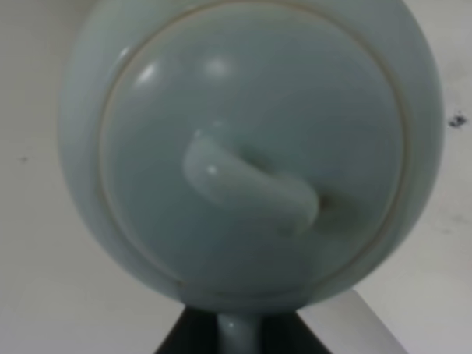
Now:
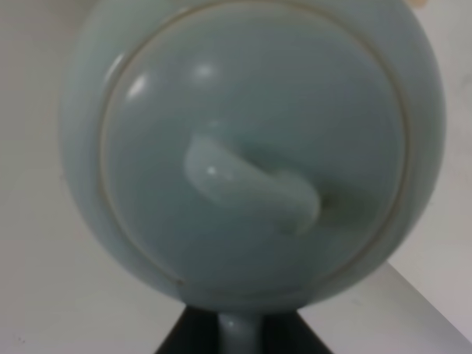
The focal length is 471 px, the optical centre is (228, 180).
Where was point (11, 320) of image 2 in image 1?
out of view
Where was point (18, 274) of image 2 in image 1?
out of view
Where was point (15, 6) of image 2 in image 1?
out of view
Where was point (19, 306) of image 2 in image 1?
out of view
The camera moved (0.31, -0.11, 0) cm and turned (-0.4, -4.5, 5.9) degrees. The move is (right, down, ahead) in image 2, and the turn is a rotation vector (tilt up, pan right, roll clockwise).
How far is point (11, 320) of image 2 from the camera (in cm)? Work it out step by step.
Same point in image 1: out of view, so can't triangulate
Depth by eye ≈ 32.6 cm
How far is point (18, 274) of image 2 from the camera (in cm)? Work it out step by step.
Same point in image 1: out of view, so can't triangulate
Depth by eye ≈ 32.5 cm
